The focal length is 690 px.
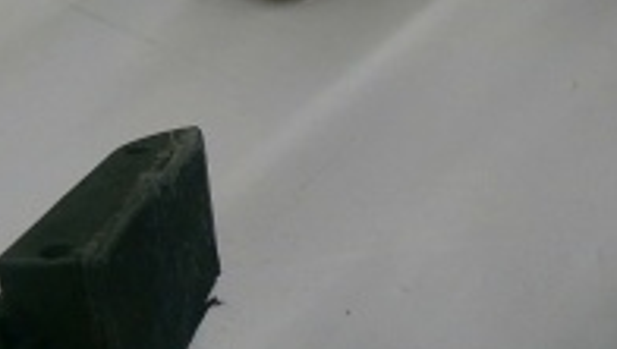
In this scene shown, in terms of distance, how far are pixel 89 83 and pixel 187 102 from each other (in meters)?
0.056

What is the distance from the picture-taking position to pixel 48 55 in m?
0.320

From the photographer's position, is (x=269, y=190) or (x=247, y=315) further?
(x=269, y=190)

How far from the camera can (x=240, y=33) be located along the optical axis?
275 millimetres

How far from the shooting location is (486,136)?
18.7cm

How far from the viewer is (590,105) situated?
18.1 centimetres

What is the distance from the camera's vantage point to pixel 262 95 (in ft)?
0.789

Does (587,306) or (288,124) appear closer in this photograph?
(587,306)

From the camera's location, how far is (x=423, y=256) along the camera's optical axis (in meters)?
0.167

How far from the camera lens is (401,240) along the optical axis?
17.2cm

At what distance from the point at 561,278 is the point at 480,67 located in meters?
0.084

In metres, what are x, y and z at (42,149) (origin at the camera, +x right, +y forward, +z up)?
(-0.095, 0.265, 0.009)

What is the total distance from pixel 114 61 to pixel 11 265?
0.226m

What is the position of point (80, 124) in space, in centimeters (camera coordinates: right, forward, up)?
(-8.3, 26.9, 1.8)

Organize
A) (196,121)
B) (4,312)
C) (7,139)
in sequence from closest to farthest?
(4,312) → (196,121) → (7,139)

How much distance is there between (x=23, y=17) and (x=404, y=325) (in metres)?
0.282

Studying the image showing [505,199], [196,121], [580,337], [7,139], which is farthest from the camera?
[7,139]

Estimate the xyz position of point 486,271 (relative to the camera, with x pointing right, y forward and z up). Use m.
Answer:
(0.042, 0.156, -0.023)

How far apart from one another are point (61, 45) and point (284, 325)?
20.7 cm

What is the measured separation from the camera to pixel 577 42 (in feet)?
0.660

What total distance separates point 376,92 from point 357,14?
0.050 metres

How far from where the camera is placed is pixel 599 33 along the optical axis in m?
0.201

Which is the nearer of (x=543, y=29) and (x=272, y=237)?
(x=272, y=237)
